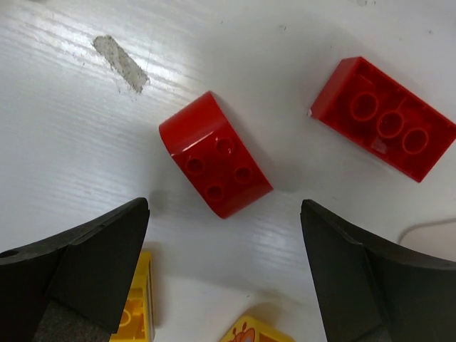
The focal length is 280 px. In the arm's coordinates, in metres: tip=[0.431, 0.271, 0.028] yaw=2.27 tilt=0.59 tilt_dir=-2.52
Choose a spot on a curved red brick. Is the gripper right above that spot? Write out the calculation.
Curved red brick: at (214, 164)
Where the gripper would land: (223, 204)
Gap right in the picture ~ -0.004 m
Gap up in the picture ~ 0.024 m
Picture right, in the arm's axes = (cos(yaw), sin(yaw)) = (cos(2.27), sin(2.27)) = (-0.644, 0.765)
Picture up, in the arm's axes = (-sin(yaw), cos(yaw)) = (-0.765, -0.644)
Move = gap right * picture right + gap up * picture up = -0.004 * (-0.644, 0.765) + 0.024 * (-0.765, -0.644) = (-0.016, -0.019) m
Target = tip + move = (0.431, 0.271) + (-0.016, -0.019) = (0.415, 0.252) m
Distance to move = sqrt((-0.016)**2 + (-0.019)**2) = 0.025 m
Lined up (within 0.02 m)? 0.025 >= 0.02, so no
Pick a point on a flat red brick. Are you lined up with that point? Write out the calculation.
Flat red brick: at (385, 118)
Where the gripper would land: (223, 204)
Gap right in the picture ~ 0.077 m
Gap up in the picture ~ 0.046 m
Picture right, in the arm's axes = (cos(yaw), sin(yaw)) = (cos(2.27), sin(2.27)) = (-0.644, 0.765)
Picture up, in the arm's axes = (-sin(yaw), cos(yaw)) = (-0.765, -0.644)
Move = gap right * picture right + gap up * picture up = 0.077 * (-0.644, 0.765) + 0.046 * (-0.765, -0.644) = (-0.085, 0.029) m
Target = tip + move = (0.431, 0.271) + (-0.085, 0.029) = (0.346, 0.300) m
Distance to move = sqrt((-0.085)**2 + 0.029**2) = 0.090 m
Lined up (within 0.02 m)? 0.090 >= 0.02, so no
